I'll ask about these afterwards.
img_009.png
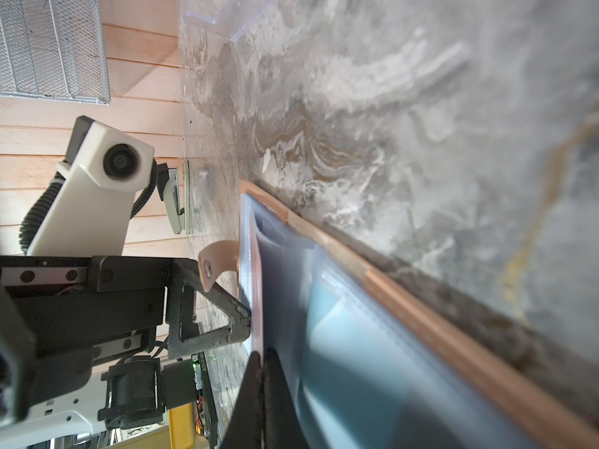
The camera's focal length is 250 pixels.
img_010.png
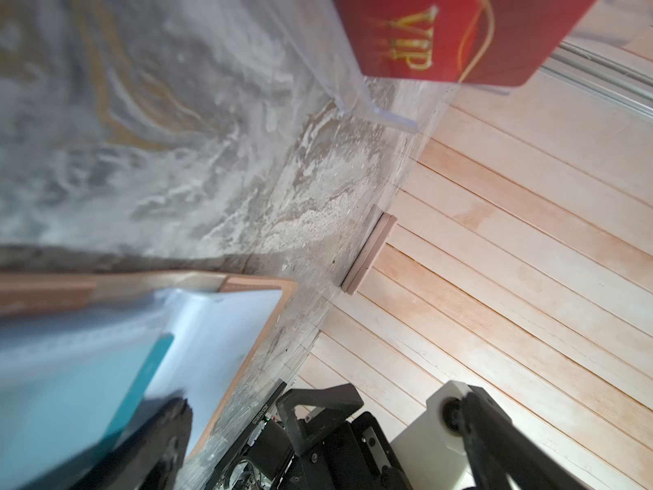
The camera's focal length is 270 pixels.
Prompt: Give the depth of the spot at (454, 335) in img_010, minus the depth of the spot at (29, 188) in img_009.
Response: 0.206 m

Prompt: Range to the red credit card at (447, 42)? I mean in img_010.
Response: 0.075 m

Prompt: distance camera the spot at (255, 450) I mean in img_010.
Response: 0.401 m

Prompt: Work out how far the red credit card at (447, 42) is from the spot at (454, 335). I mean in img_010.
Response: 0.690 m

